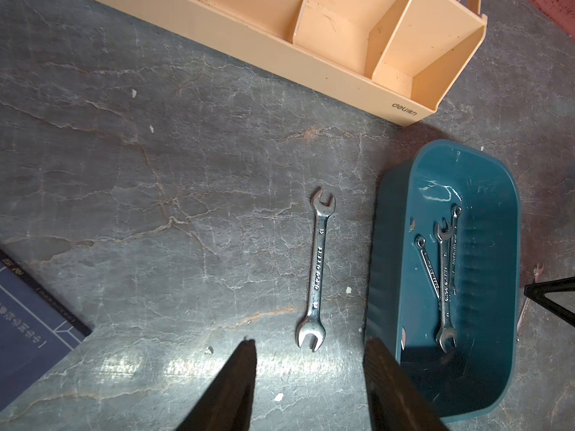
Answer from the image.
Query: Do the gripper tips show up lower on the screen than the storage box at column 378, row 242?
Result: yes
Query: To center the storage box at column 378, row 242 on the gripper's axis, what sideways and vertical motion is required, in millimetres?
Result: right by 72 mm and down by 52 mm
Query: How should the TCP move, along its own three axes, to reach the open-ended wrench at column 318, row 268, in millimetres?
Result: right by 9 mm, down by 70 mm and forward by 134 mm
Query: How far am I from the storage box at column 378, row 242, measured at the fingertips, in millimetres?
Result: approx. 175 mm
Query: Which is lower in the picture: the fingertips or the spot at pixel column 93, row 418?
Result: the spot at pixel column 93, row 418
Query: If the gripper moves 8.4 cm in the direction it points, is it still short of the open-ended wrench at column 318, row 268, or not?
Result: yes
